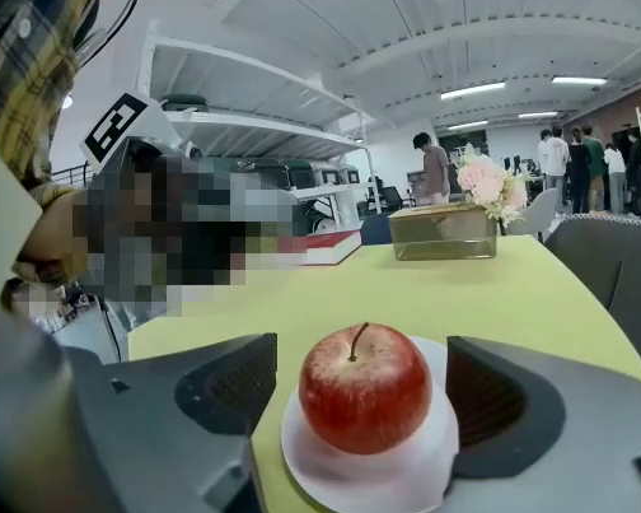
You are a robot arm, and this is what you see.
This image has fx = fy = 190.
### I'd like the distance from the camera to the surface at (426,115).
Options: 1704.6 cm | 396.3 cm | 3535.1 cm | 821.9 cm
396.3 cm

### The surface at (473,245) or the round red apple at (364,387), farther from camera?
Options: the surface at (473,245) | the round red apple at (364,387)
the surface at (473,245)

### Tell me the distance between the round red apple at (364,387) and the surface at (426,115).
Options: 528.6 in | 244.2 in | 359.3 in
244.2 in

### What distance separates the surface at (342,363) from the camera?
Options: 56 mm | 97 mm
97 mm

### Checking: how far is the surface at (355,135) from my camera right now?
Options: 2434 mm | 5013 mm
5013 mm

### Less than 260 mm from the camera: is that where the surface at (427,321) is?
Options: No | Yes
Yes

